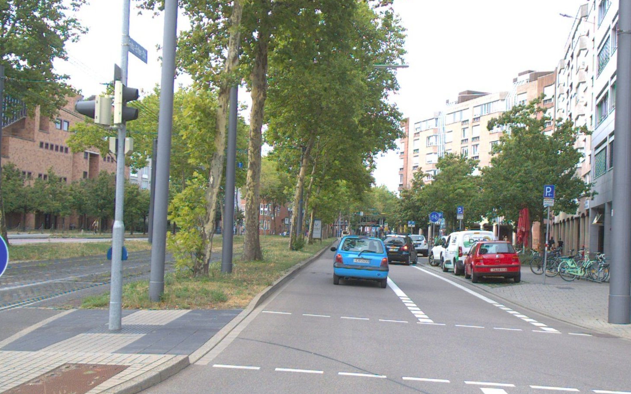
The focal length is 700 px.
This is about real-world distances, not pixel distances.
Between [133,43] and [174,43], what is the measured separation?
2.85 m

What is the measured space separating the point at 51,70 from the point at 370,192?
4577 centimetres

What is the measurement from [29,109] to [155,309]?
2174cm

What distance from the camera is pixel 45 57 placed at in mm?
36041

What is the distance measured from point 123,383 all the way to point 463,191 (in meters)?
48.2

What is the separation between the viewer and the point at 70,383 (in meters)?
6.59

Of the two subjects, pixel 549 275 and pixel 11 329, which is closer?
pixel 11 329

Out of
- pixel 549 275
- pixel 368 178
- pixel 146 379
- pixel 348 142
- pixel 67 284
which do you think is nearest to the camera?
pixel 146 379

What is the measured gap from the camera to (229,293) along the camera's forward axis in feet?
48.3

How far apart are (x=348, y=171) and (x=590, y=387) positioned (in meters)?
66.0

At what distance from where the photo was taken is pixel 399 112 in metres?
45.0

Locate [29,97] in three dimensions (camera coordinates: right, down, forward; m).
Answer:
(-12.22, -4.06, 31.00)

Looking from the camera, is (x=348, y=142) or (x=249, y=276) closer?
(x=249, y=276)

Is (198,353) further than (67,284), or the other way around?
(67,284)

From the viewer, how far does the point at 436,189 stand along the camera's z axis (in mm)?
54376

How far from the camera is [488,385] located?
293 inches

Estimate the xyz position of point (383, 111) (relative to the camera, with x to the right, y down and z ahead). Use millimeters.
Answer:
(4414, -5272, 45525)

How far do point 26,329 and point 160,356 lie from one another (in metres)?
3.37

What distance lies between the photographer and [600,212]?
47.7 m

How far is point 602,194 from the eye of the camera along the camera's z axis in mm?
42388

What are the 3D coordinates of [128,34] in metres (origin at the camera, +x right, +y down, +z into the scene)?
(-2.67, -2.22, 10.33)

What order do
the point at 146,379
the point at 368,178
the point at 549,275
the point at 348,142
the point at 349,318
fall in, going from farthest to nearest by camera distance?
the point at 368,178 → the point at 348,142 → the point at 549,275 → the point at 349,318 → the point at 146,379

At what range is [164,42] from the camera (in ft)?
43.8
